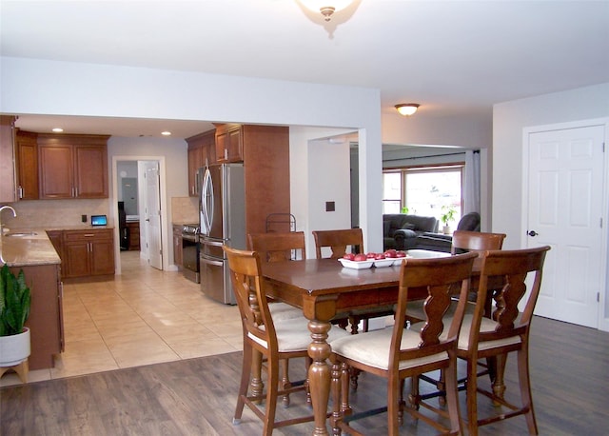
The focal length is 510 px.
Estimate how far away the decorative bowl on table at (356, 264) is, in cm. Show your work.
Endpoints: (338, 261), (373, 263)
Physical size ≈ 20.4 cm
Apparent size = √((373 − 338)² + (263 − 261)²) = 35 px
Distance from the camera = focal length × physical size / apparent size = 510 × 20.4 / 35 = 297.3 cm
